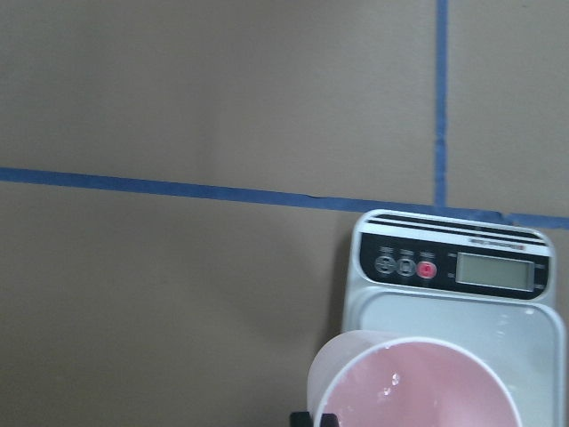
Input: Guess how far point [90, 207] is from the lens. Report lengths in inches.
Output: around 11.8 inches
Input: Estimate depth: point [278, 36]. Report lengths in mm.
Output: around 328 millimetres
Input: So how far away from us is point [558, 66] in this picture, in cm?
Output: around 34.2 centimetres
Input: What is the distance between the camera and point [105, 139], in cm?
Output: around 30.7 centimetres
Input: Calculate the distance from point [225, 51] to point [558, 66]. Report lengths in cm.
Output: around 27.5 centimetres
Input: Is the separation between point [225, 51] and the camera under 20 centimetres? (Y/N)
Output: N
